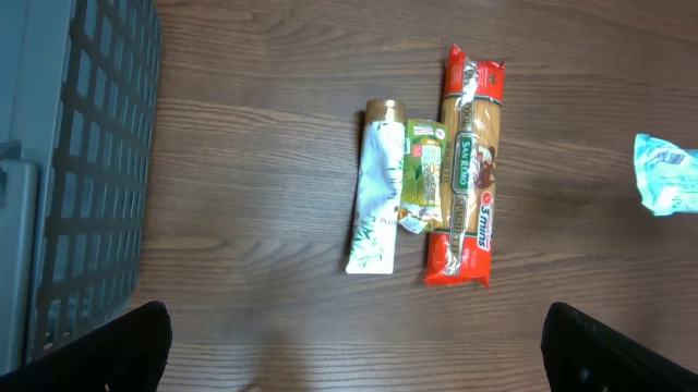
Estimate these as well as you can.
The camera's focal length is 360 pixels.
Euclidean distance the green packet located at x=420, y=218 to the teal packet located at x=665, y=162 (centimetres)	24.2
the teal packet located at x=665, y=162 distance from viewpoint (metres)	0.332
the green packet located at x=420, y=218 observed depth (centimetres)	42.8
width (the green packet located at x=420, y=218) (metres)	0.044
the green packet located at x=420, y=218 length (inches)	5.5
